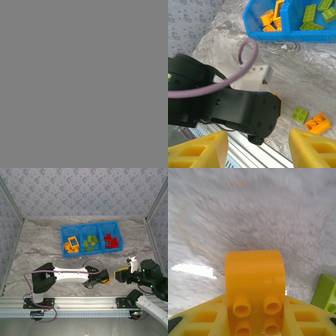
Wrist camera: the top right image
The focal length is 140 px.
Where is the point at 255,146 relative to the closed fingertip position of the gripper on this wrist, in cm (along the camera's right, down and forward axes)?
(0.5, 13.9, 28.4)

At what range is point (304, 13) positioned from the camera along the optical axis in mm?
441

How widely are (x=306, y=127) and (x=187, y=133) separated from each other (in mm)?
460

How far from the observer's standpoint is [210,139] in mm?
78

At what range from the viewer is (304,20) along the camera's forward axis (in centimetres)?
42.4

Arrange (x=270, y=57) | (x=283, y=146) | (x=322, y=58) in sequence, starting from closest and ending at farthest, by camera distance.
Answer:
(x=283, y=146) < (x=322, y=58) < (x=270, y=57)

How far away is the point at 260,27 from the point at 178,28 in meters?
0.476

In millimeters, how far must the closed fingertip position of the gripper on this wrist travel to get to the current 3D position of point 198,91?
87

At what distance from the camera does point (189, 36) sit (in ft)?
2.565

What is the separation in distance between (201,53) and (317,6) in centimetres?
55.6

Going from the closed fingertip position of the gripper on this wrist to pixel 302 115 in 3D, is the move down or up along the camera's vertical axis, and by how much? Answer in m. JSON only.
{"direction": "down", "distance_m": 0.041}

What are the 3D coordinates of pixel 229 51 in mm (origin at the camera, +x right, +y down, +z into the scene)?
(-99, -143, 600)

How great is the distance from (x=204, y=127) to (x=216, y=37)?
0.443 metres

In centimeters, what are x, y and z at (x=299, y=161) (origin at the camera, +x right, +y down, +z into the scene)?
(2.6, 4.2, 7.2)

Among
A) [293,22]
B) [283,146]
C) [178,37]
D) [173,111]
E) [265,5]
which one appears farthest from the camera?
[178,37]

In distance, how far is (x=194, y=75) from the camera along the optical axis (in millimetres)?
163

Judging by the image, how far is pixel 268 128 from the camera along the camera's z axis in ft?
0.555

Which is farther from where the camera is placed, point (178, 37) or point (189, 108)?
point (178, 37)

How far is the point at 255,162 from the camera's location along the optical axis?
36.1 cm

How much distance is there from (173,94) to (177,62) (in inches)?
1.45

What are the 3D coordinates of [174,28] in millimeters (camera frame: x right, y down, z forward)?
(-399, -289, 716)

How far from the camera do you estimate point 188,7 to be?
0.729m

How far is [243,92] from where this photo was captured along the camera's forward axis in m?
0.150

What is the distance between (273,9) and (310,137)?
0.593 metres

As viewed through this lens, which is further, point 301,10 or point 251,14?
point 251,14

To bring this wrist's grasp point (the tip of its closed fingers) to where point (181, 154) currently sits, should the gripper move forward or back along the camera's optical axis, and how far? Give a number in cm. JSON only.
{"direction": "back", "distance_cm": 2.8}

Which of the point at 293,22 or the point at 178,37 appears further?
the point at 178,37
